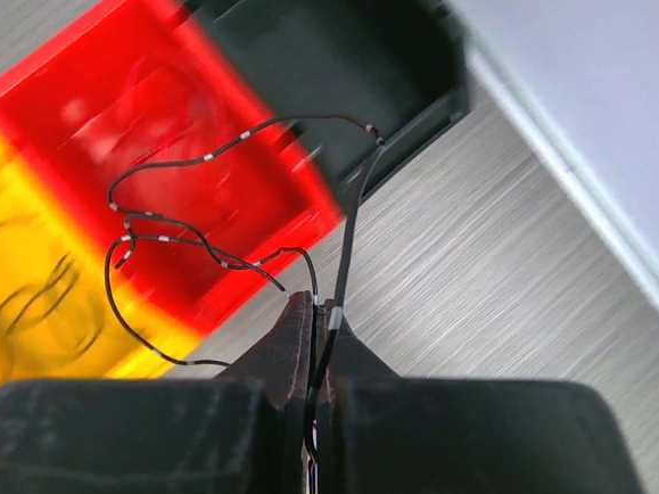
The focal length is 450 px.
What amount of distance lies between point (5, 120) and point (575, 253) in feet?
1.270

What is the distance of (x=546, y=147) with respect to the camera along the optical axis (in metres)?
0.344

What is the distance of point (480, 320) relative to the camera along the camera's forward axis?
336 millimetres

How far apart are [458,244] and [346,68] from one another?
15.4 cm

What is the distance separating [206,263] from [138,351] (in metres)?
0.074

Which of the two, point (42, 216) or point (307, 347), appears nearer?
point (307, 347)

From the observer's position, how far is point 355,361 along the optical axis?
0.299ft

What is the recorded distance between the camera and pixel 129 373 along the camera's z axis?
0.270 metres

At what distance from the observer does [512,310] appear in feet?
1.112

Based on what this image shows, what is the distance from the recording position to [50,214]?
23.5 cm

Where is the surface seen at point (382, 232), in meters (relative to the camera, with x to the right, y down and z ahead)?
(0.039, -0.010, 0.330)

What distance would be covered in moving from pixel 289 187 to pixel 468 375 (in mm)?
193

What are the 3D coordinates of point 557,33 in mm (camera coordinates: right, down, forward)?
(165, -155, 325)

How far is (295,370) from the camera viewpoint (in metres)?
0.086

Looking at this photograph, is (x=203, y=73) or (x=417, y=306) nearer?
(x=203, y=73)

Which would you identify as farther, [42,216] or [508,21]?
[508,21]

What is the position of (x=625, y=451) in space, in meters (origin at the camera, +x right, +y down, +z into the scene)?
(0.022, 0.015, 0.033)

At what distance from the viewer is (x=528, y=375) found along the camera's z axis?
13.35 inches

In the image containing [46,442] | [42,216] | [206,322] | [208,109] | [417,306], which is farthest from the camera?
[417,306]

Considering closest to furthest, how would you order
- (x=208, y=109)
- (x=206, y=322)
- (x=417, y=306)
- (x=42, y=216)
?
(x=42, y=216), (x=206, y=322), (x=208, y=109), (x=417, y=306)

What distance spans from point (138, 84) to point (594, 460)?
0.327 metres

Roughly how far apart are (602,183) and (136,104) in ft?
1.154

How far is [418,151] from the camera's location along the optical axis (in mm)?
307
